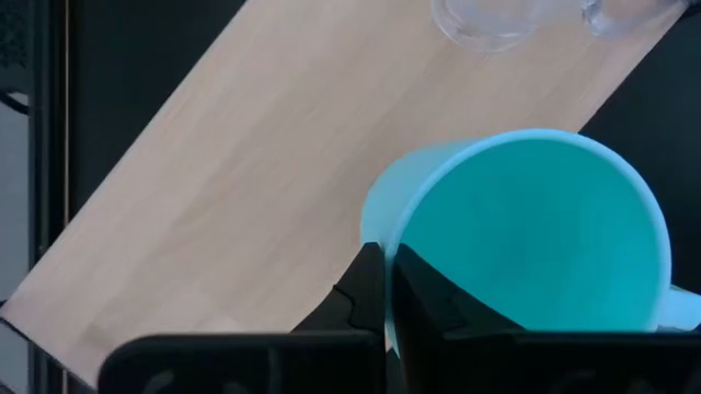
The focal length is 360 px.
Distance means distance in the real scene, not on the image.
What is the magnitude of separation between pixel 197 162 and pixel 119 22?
0.234m

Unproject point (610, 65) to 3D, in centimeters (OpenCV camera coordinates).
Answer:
(15.2, -8.0, 20.8)

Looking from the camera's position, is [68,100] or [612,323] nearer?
[612,323]

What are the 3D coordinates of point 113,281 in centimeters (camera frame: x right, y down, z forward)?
(-14.9, 5.0, 21.7)

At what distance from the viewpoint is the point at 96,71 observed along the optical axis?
1.121 ft

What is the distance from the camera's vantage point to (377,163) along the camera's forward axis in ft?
0.699

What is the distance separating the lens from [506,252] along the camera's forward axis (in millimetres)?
153

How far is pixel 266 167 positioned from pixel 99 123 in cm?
24.4

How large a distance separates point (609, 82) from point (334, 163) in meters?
0.171

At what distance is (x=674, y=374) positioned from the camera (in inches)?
1.44

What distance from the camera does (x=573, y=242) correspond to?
0.131 m

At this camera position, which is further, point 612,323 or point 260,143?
point 260,143

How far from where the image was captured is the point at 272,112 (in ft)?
0.695

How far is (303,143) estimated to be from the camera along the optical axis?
213mm

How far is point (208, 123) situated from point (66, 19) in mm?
262

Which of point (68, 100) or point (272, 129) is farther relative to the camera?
point (68, 100)

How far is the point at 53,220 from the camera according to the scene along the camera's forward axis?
34.5cm
